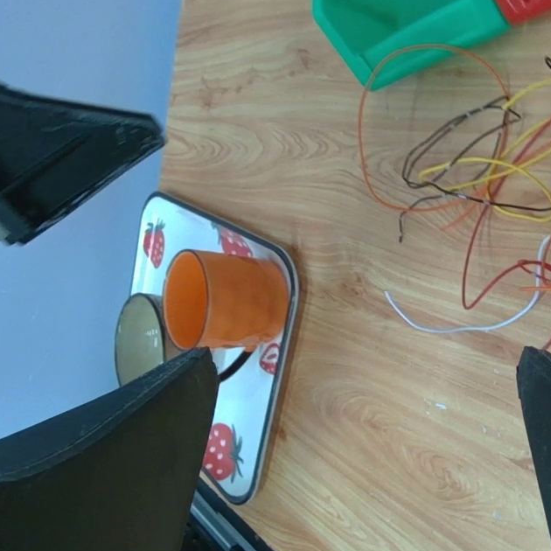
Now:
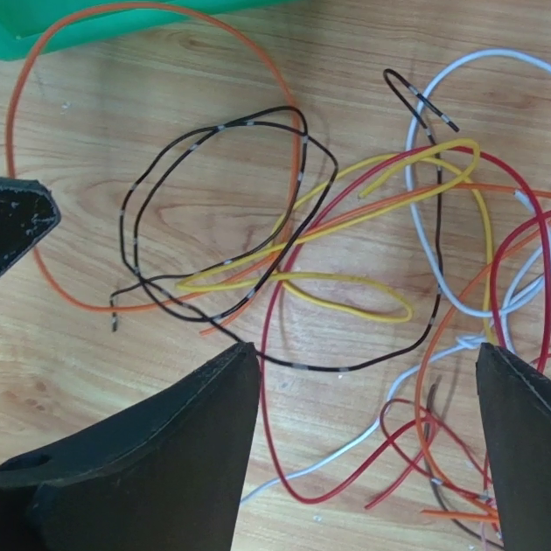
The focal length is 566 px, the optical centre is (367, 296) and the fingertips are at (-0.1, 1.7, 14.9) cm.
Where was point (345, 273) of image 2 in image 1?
[529, 193]
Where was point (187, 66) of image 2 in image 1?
[457, 85]
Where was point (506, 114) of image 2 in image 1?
out of view
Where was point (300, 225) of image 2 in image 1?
[502, 165]
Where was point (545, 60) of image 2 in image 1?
out of view
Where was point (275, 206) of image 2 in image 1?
[492, 157]
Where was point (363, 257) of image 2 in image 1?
[538, 182]
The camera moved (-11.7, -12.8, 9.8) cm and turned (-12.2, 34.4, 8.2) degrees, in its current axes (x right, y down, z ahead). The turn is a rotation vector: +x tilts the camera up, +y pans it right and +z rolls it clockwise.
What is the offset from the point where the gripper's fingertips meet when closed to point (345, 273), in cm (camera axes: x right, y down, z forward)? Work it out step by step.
Match in image 1: (529, 193)
Lens distortion: small
With the camera's turn undone = (529, 193) rotated by (12.2, -34.4, -8.2) degrees = (149, 56)
Shift in y = 56 - 273 = -217 px
Pixels from centre = 56 - 296 = -240 px
Depth = (focal length * move down - pixels from centre * move ahead) / shift = (566 * (-12.8) - (-240) * 9.8) / (-217) = (-7244.8 - (-2352)) / (-217) = -4892.8 / (-217) = 22.5 cm
Right of the camera = (x - centre x) * depth / focal length = (345 - 367) * 22.5 / 566 = -0.9 cm
Down from the camera = (y - centre y) * depth / focal length = (273 - 296) * 22.5 / 566 = -0.9 cm
From the fingertips = (right, down, depth) - fingertips = (-0.9, -0.9, 22.5) - (-0.1, 1.7, 14.9) = (-0.8, -2.6, 7.6) cm
Would the fingertips close on that exact spot? no
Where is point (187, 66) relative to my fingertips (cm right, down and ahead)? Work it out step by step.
Match in image 1: (457, 85)
Lens distortion: small
With the camera's turn undone = (457, 85) rotated by (12.2, -34.4, -8.2) degrees = (35, -91)
Shift in y = -91 - 66 = -157 px
Pixels from centre = -91 - 296 = -387 px
Depth = (focal length * move down - pixels from centre * move ahead) / shift = (566 * (-12.8) - (-387) * 9.8) / (-157) = (-7244.8 - (-3792.6)) / (-157) = -3452.2 / (-157) = 22.0 cm
Right of the camera = (x - centre x) * depth / focal length = (187 - 367) * 22.0 / 566 = -7.0 cm
Down from the camera = (y - centre y) * depth / focal length = (66 - 296) * 22.0 / 566 = -8.9 cm
From the fingertips = (right, down, depth) - fingertips = (-7.0, -8.9, 22.0) - (-0.1, 1.7, 14.9) = (-6.9, -10.6, 7.1) cm
Would the fingertips close on that exact spot? no
